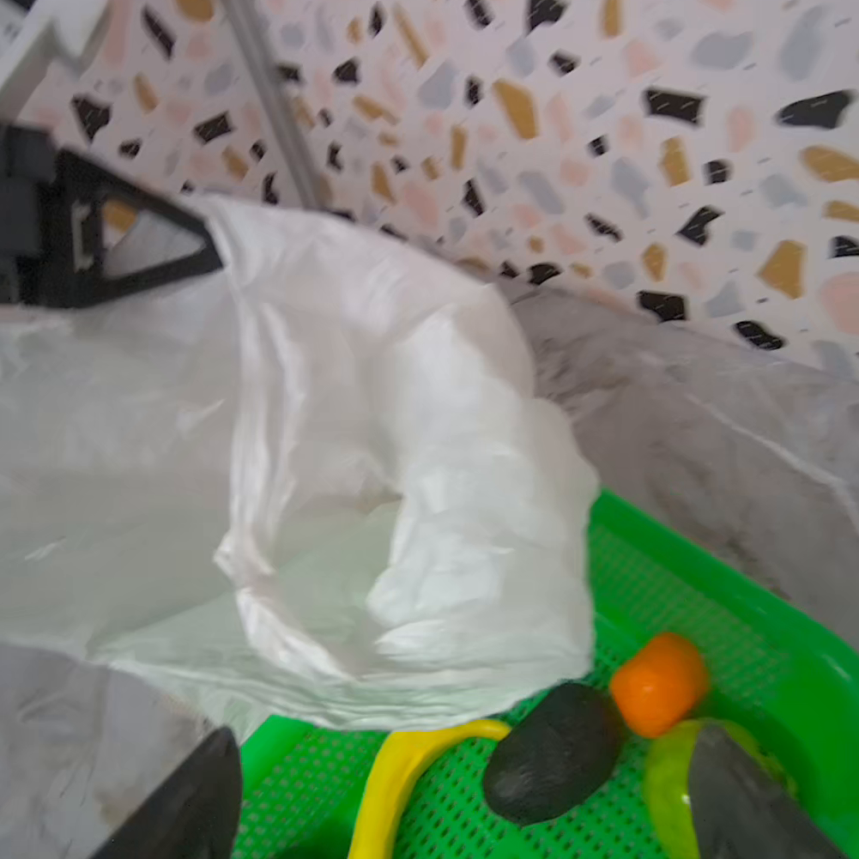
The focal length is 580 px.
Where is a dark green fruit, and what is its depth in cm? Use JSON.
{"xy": [549, 767], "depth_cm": 33.0}
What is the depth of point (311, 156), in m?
0.81
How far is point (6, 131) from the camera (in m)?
0.22
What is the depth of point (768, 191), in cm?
48.3
